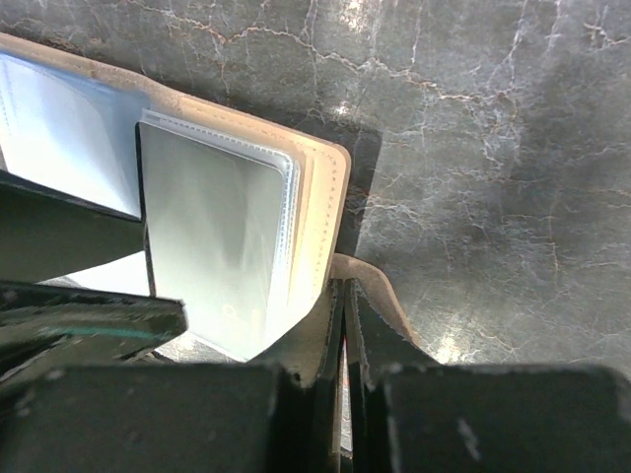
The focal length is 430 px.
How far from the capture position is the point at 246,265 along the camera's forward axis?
0.505 feet

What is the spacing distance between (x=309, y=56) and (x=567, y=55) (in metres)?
0.069

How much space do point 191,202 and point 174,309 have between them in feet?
0.127

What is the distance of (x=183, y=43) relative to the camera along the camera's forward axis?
0.140 metres

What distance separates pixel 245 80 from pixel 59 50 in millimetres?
77

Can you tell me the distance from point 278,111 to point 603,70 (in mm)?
90

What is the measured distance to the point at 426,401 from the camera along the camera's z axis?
31 mm

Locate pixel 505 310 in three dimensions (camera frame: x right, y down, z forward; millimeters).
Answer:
(61, 24, 132)

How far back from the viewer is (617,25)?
0.298 ft

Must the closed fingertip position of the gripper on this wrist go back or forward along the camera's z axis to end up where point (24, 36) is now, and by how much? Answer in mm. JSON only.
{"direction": "forward", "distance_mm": 19}

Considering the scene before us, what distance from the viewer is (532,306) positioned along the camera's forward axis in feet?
0.417

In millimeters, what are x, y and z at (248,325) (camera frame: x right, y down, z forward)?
(-25, 35, 167)

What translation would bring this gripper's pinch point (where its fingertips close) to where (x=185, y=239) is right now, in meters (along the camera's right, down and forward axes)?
(-0.058, -0.016, 0.012)

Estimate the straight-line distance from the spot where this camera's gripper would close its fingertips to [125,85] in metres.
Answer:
0.103

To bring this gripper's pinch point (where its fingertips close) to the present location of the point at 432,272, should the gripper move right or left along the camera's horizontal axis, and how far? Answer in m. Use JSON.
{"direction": "right", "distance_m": 0.028}

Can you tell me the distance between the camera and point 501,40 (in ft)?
0.335

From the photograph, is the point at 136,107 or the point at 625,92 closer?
the point at 625,92

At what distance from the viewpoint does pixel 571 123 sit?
103 millimetres

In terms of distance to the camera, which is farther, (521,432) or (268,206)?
(268,206)

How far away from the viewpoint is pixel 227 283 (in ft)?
0.530

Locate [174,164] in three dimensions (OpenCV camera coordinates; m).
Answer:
(-0.048, -0.025, 0.148)

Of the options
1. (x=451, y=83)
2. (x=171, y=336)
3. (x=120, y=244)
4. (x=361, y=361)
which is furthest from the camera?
(x=120, y=244)

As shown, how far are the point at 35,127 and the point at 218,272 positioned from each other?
0.091 meters

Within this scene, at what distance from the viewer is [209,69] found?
0.140 m

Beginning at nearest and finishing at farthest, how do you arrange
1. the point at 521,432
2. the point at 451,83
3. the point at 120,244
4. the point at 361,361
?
1. the point at 521,432
2. the point at 361,361
3. the point at 451,83
4. the point at 120,244

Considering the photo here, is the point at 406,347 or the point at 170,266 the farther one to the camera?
the point at 170,266
